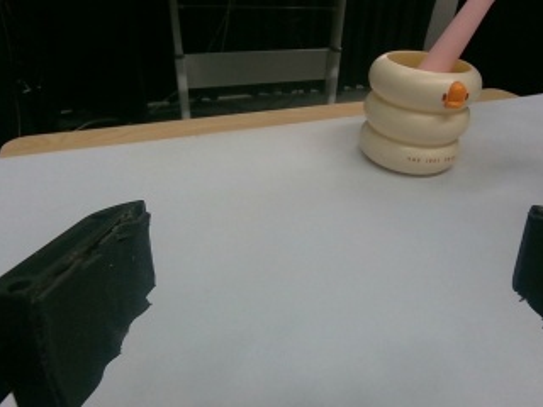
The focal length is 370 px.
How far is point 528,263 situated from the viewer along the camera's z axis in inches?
3.22

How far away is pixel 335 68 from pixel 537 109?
1.384 meters

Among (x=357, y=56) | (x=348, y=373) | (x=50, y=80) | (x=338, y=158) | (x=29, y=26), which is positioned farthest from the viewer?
(x=357, y=56)

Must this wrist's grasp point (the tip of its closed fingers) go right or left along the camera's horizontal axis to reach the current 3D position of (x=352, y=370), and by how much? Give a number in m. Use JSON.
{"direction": "right", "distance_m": 0.023}

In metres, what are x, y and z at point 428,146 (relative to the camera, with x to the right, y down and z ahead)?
(0.144, -0.052, 0.327)

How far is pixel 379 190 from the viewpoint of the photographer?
32.6cm

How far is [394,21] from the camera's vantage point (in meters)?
2.257

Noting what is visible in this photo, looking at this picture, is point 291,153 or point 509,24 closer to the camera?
point 291,153

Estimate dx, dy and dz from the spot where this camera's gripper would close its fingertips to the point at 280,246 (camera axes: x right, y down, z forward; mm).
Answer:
(-12, 24, 151)

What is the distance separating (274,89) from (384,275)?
207.3cm

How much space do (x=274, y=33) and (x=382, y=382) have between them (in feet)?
6.380

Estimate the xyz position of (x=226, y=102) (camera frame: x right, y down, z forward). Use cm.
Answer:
(-25.4, -57.8, 212.6)

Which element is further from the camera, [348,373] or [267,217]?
[267,217]

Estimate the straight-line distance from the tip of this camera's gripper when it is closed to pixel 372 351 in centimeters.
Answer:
11.7

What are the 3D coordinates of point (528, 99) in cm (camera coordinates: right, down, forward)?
(42.3, -17.2, 57.2)

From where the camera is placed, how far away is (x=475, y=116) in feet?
1.614

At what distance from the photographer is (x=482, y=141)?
42.2cm

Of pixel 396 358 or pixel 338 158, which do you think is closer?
pixel 396 358

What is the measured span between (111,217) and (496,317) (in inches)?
8.90

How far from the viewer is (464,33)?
317 mm

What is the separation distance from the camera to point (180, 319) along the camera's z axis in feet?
0.691

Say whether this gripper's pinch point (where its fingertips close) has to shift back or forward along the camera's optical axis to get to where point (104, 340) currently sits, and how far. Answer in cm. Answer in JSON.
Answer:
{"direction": "back", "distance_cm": 4.0}

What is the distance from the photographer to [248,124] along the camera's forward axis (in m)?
0.479

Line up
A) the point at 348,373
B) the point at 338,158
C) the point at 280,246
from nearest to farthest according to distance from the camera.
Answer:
the point at 348,373, the point at 280,246, the point at 338,158

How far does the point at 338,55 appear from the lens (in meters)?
1.766

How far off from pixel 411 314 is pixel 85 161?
12.25 inches

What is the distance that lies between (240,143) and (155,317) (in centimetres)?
22.8
